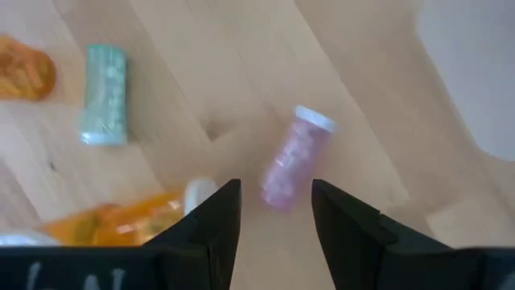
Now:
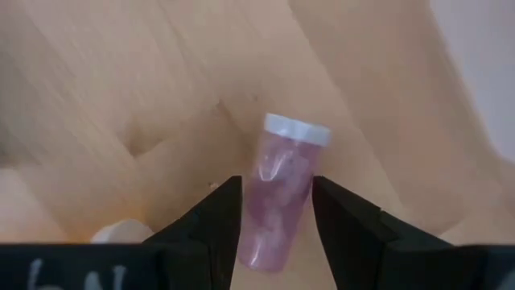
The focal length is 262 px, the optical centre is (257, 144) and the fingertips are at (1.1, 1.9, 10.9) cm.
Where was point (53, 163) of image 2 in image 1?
[161, 142]
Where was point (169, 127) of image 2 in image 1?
[234, 120]
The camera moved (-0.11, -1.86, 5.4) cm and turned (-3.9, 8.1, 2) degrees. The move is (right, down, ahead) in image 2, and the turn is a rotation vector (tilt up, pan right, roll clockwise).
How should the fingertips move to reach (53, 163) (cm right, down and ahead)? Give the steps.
In image 1: (161, 142)
Lens distortion: small
Without the rotation = (161, 142) rotated by (3.9, -8.1, -2) degrees = (116, 128)
Disparity in x = 116 - 53 = 63 px
Pixels from centre = 116 - 257 = -141 px
Depth = (focal length * move right - pixels from centre * move ahead) / disparity = (262 * (-0.11) - (-141) * 5.4) / 63 = (-28.82 - (-761.4)) / 63 = 732.58 / 63 = 11.6 cm
Right of the camera: about -9.2 cm
Down from the camera: about 0.8 cm
From the fingertips = (right, down, depth) - fingertips = (-9.2, 0.8, 11.6) - (1.1, 1.9, 10.9) = (-10.3, -1.1, 0.7) cm
Between the fingers? no
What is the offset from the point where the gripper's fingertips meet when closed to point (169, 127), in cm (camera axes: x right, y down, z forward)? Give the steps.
In image 1: (234, 120)
Lens distortion: small
Without the rotation = (234, 120) rotated by (3.9, -8.1, -2) degrees = (194, 103)
Disparity in x = 194 - 169 = 25 px
Pixels from centre = 194 - 257 = -63 px
Depth = (focal length * move right - pixels from centre * move ahead) / disparity = (262 * (-0.11) - (-63) * 5.4) / 25 = (-28.82 - (-340.2)) / 25 = 311.38 / 25 = 12.5 cm
Right of the camera = (x - centre x) * depth / focal length = (169 - 257) * 12.5 / 262 = -4.2 cm
Down from the camera = (y - centre y) * depth / focal length = (127 - 144) * 12.5 / 262 = -0.8 cm
From the fingertips = (right, down, depth) - fingertips = (-4.2, -0.8, 12.5) - (1.1, 1.9, 10.9) = (-5.3, -2.7, 1.6) cm
Between the fingers? no
